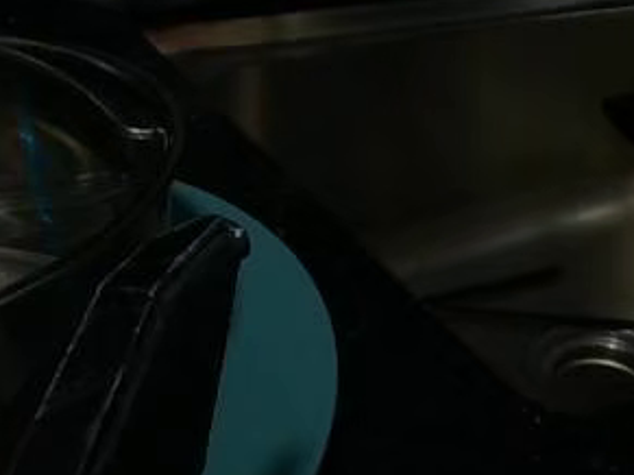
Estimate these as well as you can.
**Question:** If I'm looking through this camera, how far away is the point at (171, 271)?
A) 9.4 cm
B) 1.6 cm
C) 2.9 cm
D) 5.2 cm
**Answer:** A)

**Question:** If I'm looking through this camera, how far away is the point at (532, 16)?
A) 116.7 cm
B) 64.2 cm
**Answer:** B)

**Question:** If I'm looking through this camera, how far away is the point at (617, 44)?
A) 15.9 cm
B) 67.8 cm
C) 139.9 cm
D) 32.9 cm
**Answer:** B)

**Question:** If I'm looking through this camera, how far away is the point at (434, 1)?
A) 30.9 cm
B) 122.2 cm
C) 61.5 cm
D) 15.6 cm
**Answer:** C)

